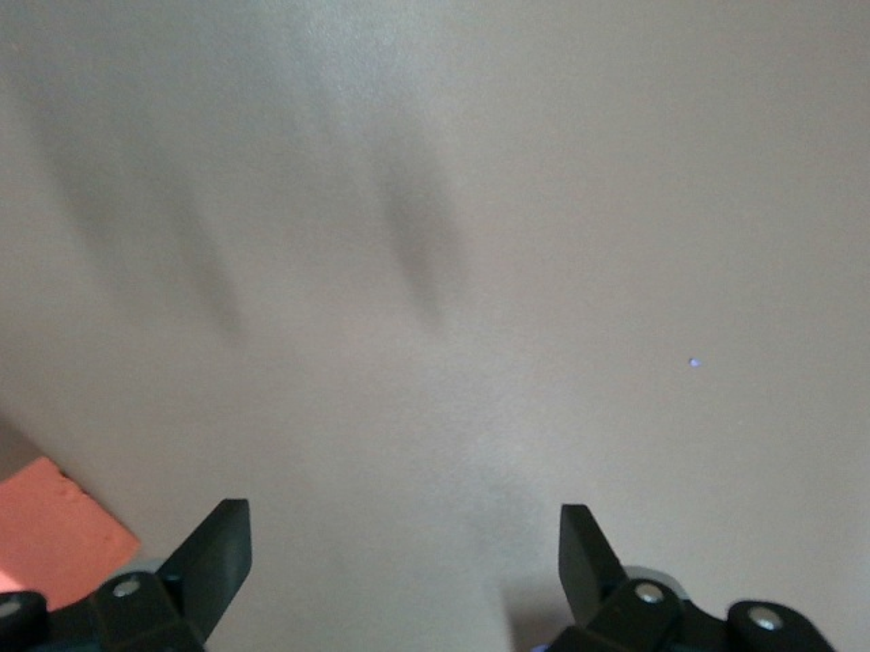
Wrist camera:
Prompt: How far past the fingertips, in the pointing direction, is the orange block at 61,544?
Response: 6.7 cm

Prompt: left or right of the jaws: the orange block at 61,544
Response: left

